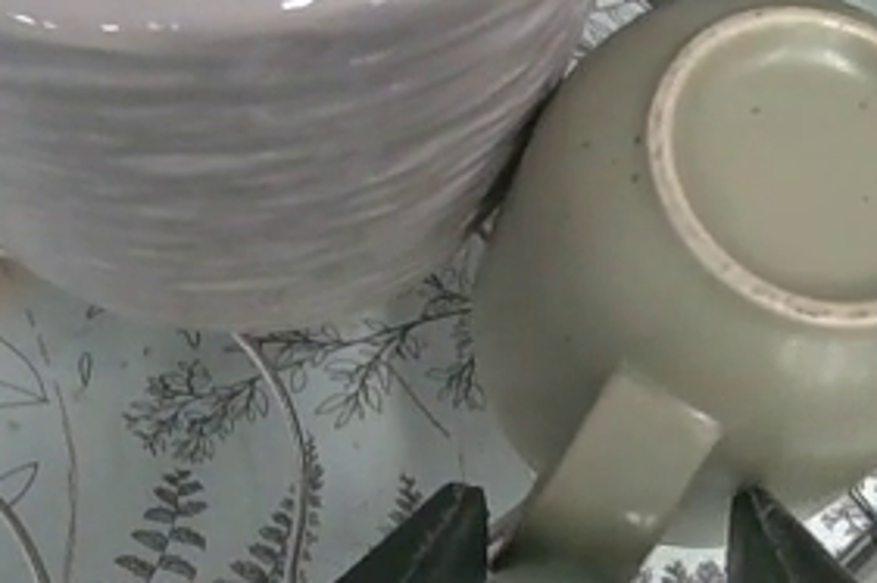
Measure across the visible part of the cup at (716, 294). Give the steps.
True span ≈ 5.8 cm
Edge pixels: (603, 47), (815, 509)
Apparent span = √((815 − 603)² + (509 − 47)²) = 508 px
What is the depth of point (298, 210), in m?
0.124
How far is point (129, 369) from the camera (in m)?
0.214
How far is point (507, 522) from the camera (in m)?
0.213
